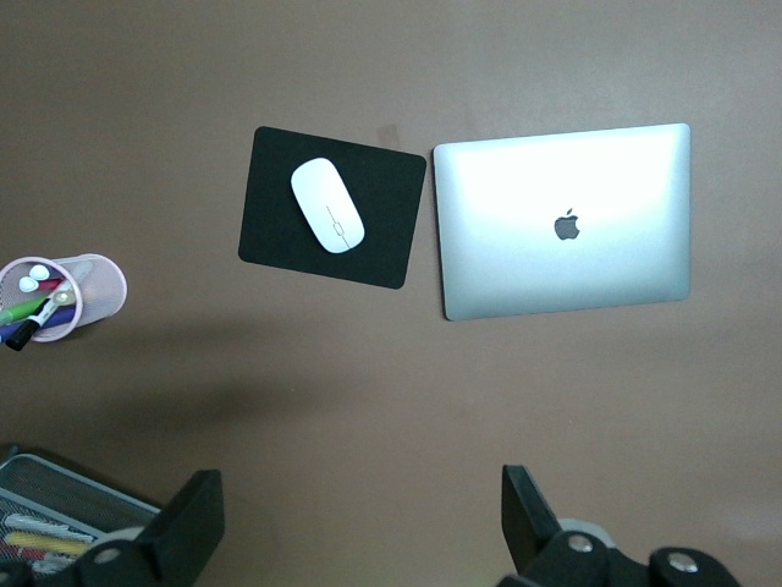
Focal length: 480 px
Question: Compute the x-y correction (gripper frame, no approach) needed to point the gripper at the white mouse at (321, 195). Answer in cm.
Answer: 7.5 to the left and 14.8 up

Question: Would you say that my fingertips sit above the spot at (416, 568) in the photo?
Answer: yes

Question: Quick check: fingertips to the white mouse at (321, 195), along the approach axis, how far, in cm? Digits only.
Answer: 39.9

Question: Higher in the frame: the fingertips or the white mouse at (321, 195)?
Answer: the white mouse at (321, 195)

